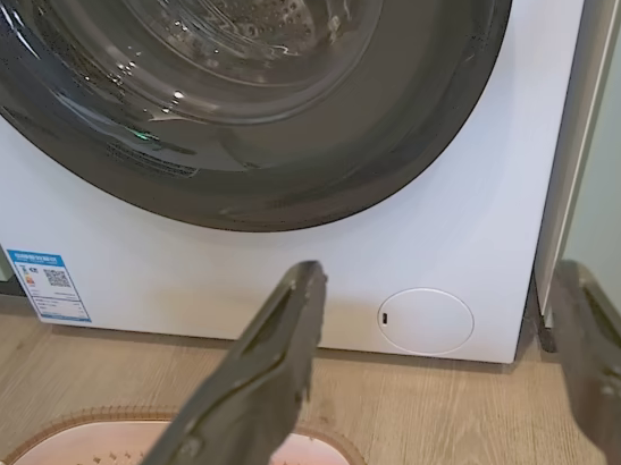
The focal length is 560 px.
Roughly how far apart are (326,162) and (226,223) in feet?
0.402

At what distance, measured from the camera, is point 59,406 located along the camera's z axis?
72.7cm

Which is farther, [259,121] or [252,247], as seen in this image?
[252,247]

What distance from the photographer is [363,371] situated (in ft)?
2.336

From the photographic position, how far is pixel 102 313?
760mm

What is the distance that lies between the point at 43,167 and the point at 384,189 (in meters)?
0.354

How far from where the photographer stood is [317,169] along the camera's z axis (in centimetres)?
51.1

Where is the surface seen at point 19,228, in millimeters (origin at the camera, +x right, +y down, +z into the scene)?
(-316, -7, 693)

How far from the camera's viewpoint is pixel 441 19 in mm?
403

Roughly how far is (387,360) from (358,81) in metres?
0.391

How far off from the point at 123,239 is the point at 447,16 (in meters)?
0.436

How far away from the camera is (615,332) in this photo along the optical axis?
84 mm

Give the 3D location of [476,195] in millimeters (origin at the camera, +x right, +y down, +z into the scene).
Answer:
(158, -35, 526)

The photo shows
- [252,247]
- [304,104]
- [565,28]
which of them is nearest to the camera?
[565,28]

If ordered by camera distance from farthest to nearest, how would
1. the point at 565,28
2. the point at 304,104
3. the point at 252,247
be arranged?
the point at 252,247, the point at 304,104, the point at 565,28

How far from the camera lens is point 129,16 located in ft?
1.715

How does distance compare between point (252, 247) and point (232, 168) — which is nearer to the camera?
point (232, 168)

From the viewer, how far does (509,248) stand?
21.97 inches

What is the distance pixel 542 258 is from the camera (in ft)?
1.927

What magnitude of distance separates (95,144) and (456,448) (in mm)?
480

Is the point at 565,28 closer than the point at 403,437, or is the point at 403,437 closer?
the point at 565,28

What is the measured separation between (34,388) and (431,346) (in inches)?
18.59

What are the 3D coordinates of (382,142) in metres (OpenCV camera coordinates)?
(0.060, -0.077, 0.477)
